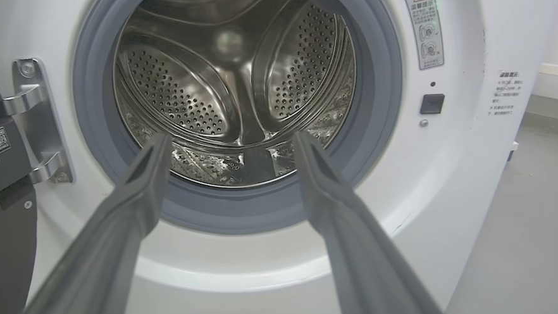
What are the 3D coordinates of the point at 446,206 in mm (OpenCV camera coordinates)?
(197, 57, 404)

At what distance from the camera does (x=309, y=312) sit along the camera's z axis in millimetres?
477

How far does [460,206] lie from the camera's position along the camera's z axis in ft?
1.338

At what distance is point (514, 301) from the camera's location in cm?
71.2

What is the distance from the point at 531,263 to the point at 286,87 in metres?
0.695

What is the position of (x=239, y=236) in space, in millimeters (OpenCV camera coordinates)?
(-53, 103, 414)

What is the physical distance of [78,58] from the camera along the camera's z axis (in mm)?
268

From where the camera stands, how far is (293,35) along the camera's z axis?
0.662 metres

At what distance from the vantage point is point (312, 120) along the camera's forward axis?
720 millimetres

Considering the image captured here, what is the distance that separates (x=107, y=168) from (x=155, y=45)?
0.397 metres

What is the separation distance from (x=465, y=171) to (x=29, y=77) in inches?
18.65

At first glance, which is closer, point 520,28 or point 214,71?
point 520,28

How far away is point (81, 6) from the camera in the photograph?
0.812 ft

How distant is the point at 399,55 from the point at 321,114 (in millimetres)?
408

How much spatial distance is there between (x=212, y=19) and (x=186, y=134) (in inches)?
10.80

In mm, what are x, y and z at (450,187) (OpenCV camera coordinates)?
(196, 33, 389)

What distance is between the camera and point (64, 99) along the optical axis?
0.288m

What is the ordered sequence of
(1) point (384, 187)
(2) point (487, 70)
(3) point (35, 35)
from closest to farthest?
(3) point (35, 35) < (2) point (487, 70) < (1) point (384, 187)

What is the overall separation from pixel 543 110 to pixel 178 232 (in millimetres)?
1640

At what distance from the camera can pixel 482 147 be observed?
1.201 feet

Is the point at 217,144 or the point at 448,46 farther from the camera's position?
the point at 217,144

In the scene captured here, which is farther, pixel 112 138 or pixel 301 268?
pixel 301 268

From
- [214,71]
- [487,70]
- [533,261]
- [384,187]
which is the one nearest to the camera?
[487,70]
